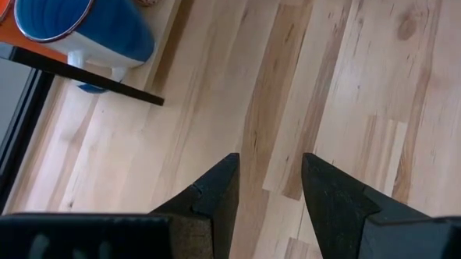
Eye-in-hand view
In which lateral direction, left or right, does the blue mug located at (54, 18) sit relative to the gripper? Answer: left
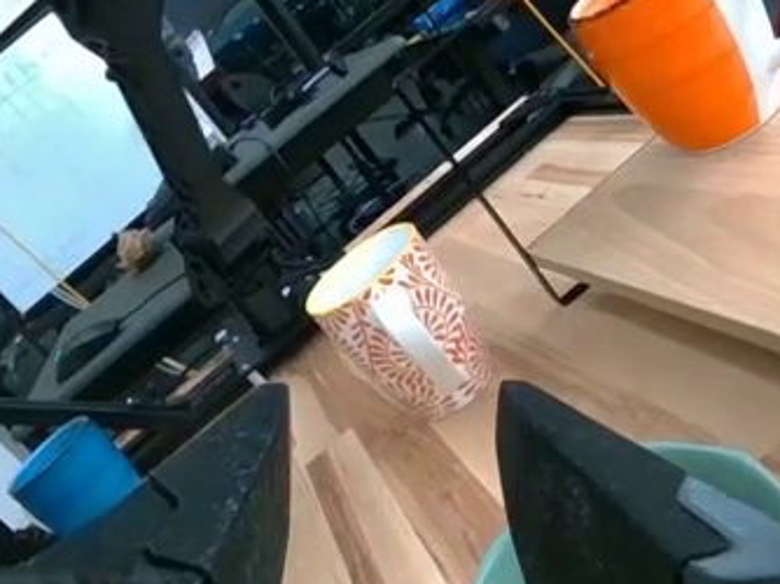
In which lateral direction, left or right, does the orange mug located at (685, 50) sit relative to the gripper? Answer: right
